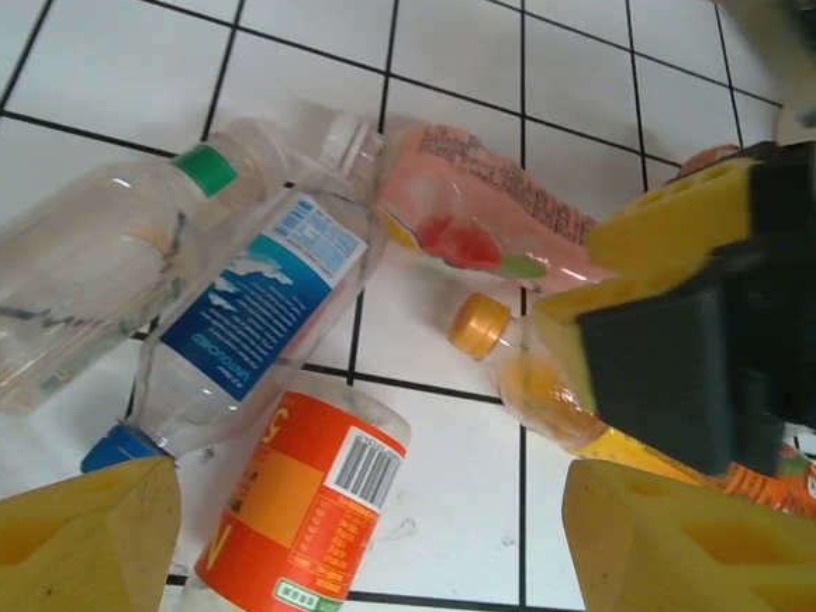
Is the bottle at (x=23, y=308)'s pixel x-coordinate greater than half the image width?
No
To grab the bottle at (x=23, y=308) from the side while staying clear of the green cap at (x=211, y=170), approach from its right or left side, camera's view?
Left
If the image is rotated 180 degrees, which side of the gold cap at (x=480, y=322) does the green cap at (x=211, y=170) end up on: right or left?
Right
